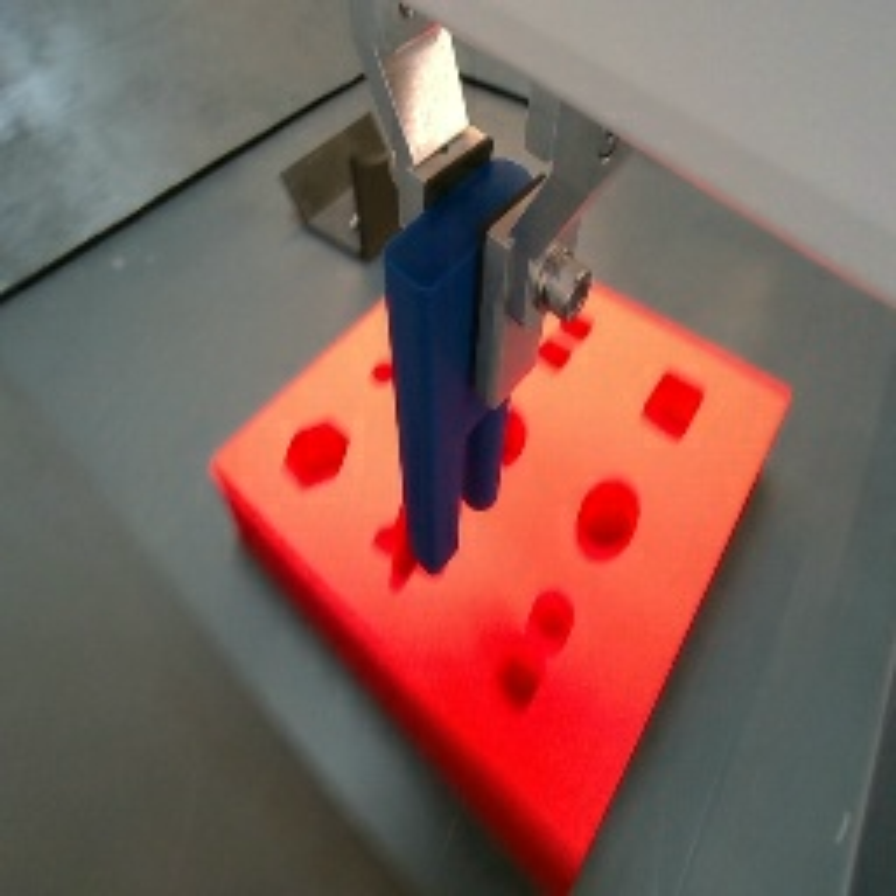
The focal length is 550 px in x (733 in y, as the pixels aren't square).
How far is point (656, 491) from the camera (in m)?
0.272
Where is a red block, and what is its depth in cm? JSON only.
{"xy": [530, 670], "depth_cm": 23.0}
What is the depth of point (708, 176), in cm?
6.6
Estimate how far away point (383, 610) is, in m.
0.245
